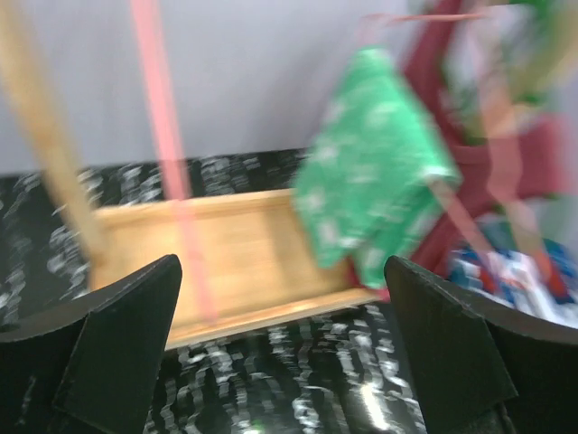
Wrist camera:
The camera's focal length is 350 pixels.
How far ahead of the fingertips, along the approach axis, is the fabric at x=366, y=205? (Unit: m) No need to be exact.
0.20 m
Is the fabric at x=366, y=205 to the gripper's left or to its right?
right
